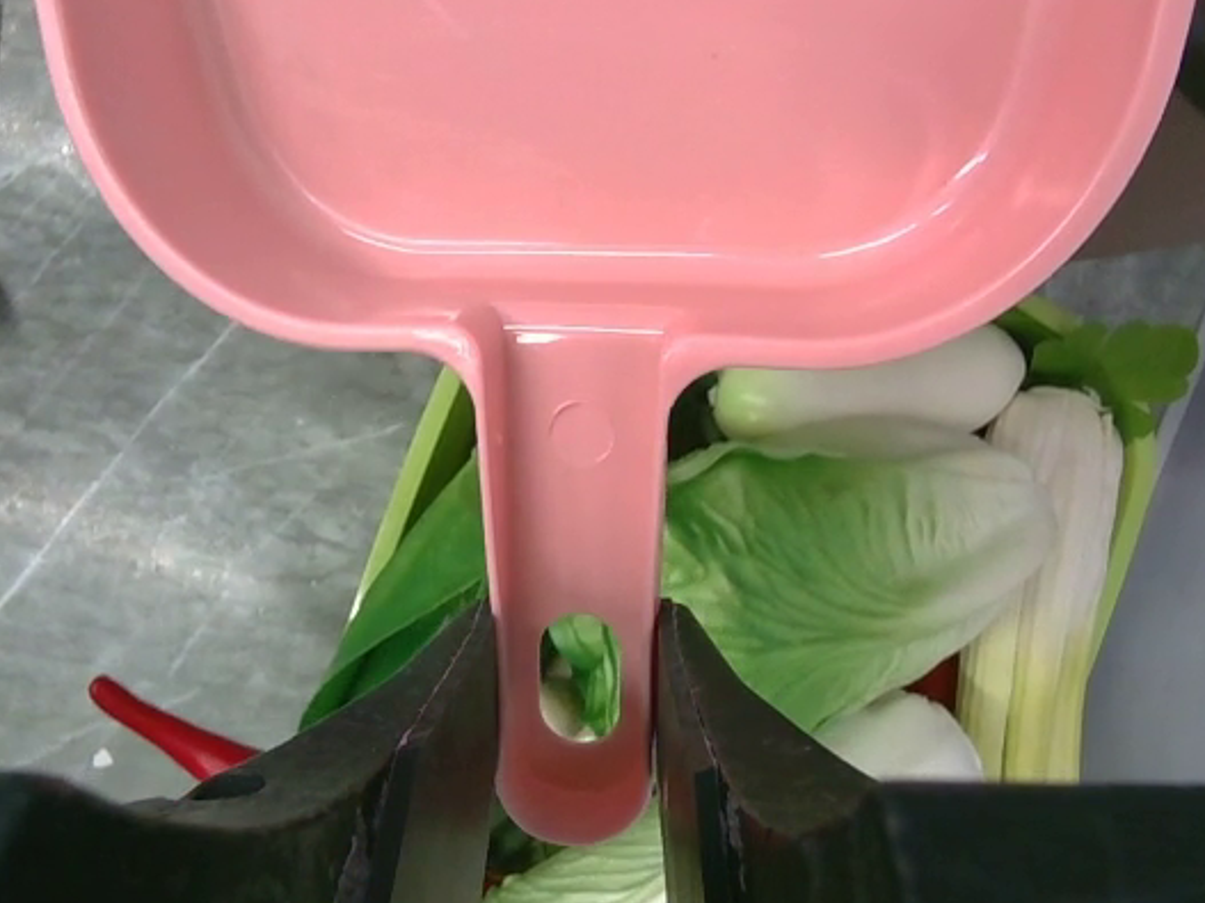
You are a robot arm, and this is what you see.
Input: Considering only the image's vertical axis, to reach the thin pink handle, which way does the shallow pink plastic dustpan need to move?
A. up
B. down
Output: B.
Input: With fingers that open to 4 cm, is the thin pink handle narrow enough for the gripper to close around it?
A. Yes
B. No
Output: A.
